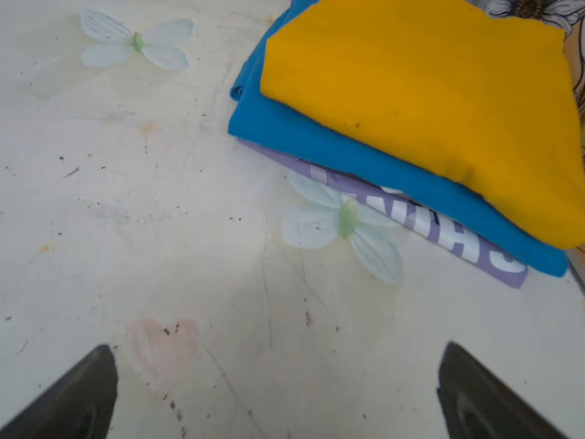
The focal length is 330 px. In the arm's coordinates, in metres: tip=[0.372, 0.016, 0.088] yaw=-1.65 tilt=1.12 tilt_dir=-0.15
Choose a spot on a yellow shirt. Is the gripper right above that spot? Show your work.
Yellow shirt: pixel (446, 84)
Spot straight below the gripper: (246, 396)
Error right in the picture ≈ 0.101 m
Error up in the picture ≈ 0.137 m
Picture right, in the arm's axes = (cos(yaw), sin(yaw)) = (cos(-1.65), sin(-1.65)) = (-0.079, -0.997)
Picture up, in the arm's axes = (-sin(yaw), cos(yaw)) = (0.997, -0.079)
Move = error right × picture right + error up × picture up = 0.101 × (-0.079, -0.997) + 0.137 × (0.997, -0.079) = (0.129, -0.112) m
Goal = tip + move = (0.372, 0.016) + (0.129, -0.112) = (0.501, -0.096) m
Length of the move = √(0.129² + (-0.112)²) = 0.171 m
Lined up (within 0.02 m)? 0.171 ≥ 0.02, so no
